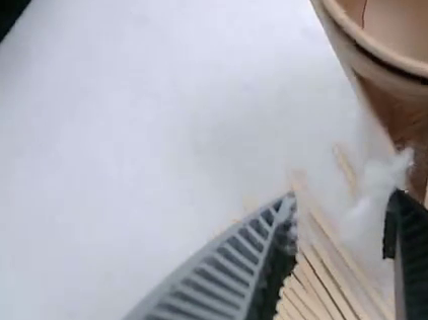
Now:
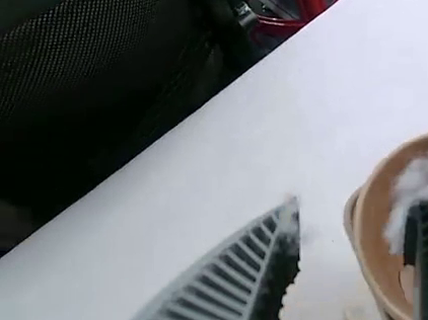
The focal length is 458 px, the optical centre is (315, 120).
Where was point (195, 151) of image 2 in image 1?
[93, 21]
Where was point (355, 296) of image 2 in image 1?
[315, 158]
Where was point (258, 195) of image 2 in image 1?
[184, 64]
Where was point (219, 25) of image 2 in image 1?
out of view
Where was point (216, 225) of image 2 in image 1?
[144, 106]
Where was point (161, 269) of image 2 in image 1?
[96, 165]
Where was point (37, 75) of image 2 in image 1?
out of view
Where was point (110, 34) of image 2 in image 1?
out of view
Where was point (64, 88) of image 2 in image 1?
out of view
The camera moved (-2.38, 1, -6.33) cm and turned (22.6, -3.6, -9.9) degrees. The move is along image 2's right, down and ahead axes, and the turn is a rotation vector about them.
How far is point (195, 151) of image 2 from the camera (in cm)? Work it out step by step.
Match in image 1: (93, 21)
Lens distortion: small
With the camera's turn undone = (93, 21) rotated by (-22.6, 3.6, 9.9) degrees = (136, 171)
Shift in x = 136 - 195 = -59 px
Pixels from centre = 136 - 315 = -179 px
Depth = (focal length · move right - pixels from centre · move ahead) / shift = (458 · (-2.38) - (-179) · (-6.33)) / (-59) = (-1090.04 - 1133.07) / (-59) = -2223.11 / (-59) = 37.7 cm
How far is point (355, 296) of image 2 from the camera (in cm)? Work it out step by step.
Match in image 1: (315, 158)
Lens distortion: small
With the camera's turn undone = (315, 158) rotated by (-22.6, 3.6, 9.9) degrees = (321, 358)
Shift in y = 358 - 296 = 62 px
Pixels from centre = 358 - 120 = 238 px
Depth = (focal length · move down - pixels from centre · move ahead) / shift = (458 · 1 - 238 · (-6.33)) / 62 = (458 - (-1506.54)) / 62 = 1964.54 / 62 = 31.7 cm
